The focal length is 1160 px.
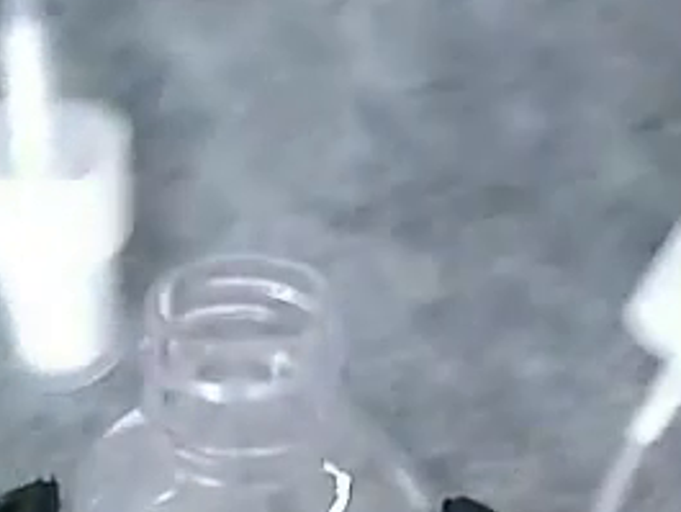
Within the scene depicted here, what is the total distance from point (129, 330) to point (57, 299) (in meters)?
0.027

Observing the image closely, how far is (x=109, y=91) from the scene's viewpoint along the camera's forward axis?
171 mm

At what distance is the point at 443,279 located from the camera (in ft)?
0.610

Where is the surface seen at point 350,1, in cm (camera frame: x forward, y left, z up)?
(16.4, -0.1, 3.5)

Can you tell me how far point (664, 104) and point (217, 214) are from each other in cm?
6.7

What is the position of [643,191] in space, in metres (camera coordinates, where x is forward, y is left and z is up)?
(0.176, -0.044, 0.009)

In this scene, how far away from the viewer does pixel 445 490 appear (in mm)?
209

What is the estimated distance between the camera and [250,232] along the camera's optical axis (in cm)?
18.3

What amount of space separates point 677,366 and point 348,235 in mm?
58

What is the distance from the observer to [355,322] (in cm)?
19.1

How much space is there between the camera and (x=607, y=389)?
19.5 cm

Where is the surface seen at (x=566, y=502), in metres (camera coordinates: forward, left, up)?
(0.209, -0.040, -0.044)

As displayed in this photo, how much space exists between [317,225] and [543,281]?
37mm

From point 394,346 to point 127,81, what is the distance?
0.061 m

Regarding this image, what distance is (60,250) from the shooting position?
161 mm

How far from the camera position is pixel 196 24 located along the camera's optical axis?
166 millimetres

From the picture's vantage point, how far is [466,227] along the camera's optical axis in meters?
0.181
